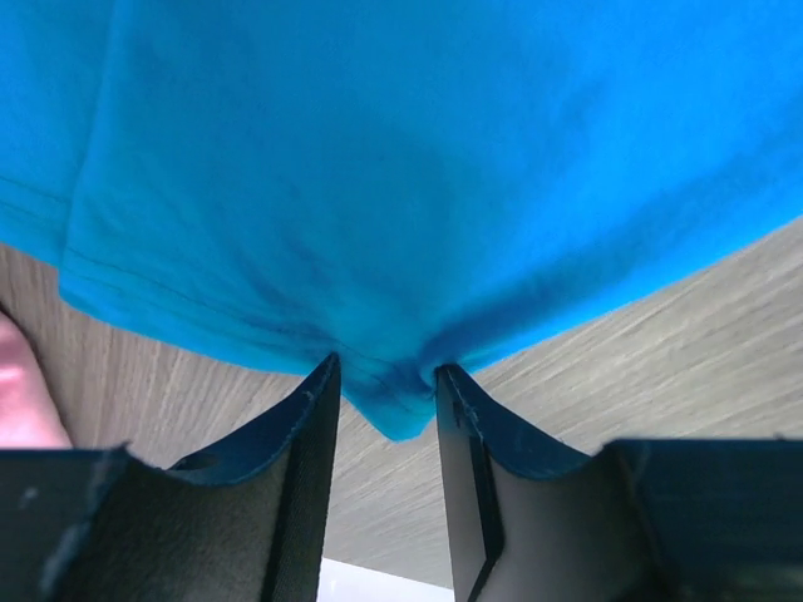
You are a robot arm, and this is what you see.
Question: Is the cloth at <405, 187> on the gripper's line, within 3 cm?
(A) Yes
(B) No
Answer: (B)

